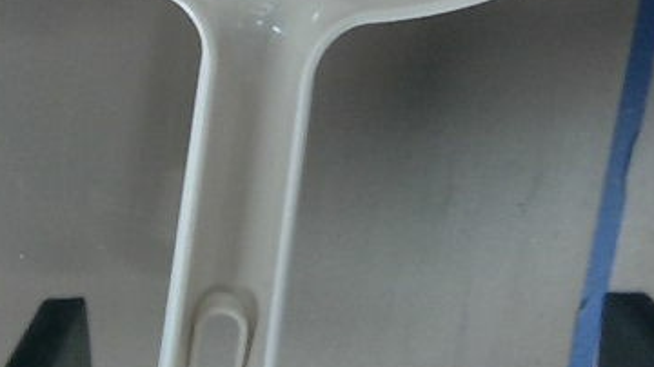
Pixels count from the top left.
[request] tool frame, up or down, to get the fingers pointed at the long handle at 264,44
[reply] up
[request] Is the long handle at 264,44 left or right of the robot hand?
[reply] left
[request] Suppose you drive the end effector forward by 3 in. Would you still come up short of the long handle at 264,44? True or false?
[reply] true
